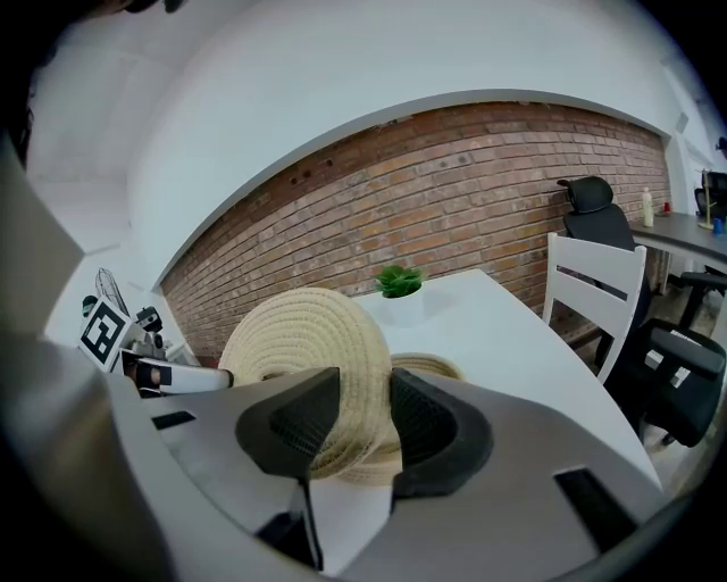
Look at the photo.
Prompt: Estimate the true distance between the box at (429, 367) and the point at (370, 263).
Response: Around 61.2 cm, point to point.

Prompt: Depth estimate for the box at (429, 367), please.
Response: Looks like 21.0 cm.

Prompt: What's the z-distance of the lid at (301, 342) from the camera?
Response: Roughly 12.8 cm.

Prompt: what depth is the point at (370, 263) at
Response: It's about 77.9 cm away.

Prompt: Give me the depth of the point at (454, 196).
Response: Its depth is about 61.5 cm.

